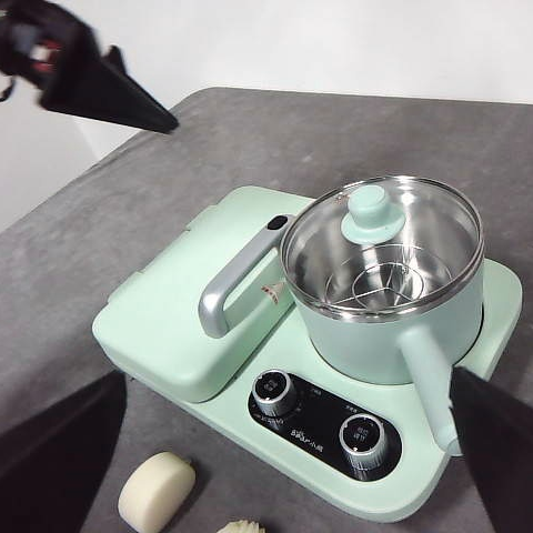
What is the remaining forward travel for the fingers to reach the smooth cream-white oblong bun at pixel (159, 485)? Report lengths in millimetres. Something like 212 mm.
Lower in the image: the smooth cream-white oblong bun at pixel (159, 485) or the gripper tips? The smooth cream-white oblong bun at pixel (159, 485) is lower in the image.
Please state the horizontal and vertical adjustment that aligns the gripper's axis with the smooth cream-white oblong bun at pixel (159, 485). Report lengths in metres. You'd move 0.105 m left and 0.243 m down.
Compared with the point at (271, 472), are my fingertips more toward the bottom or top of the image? The fingertips are closer to the top edge than the point at (271, 472).
